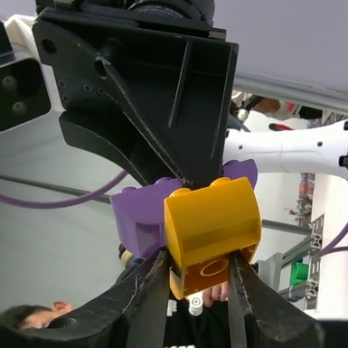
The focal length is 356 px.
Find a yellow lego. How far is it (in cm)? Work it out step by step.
Pixel: (212, 227)
Opposite edges: (167, 247), (261, 221)
Size in pixels = √((261 − 167)² + (247 − 221)²) = 98 px
Real size ≈ 3.7 cm
Depth = focal length × real size / size in pixels = 356 × 3.7 / 98 = 13.4 cm
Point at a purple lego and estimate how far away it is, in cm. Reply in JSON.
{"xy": [142, 218], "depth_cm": 13.8}
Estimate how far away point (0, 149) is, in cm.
254.6
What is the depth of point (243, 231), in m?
0.132
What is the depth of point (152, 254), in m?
0.142
